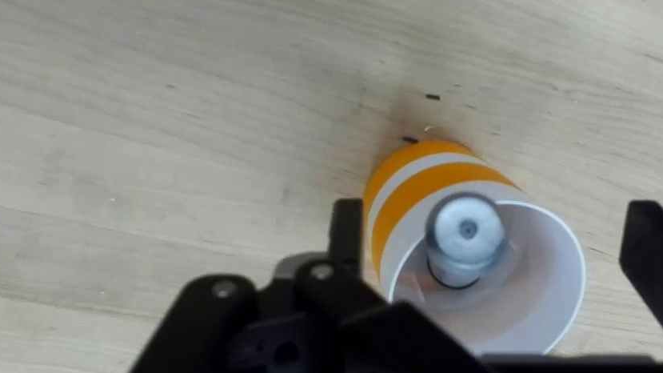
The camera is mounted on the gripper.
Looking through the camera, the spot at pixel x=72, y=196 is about 25.8 cm away.
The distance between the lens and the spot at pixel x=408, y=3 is 24.3 cm.
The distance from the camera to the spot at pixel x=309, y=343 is 11.7 cm.
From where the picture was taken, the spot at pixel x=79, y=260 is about 26.8 cm away.
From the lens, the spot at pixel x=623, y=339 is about 32.0 cm away.
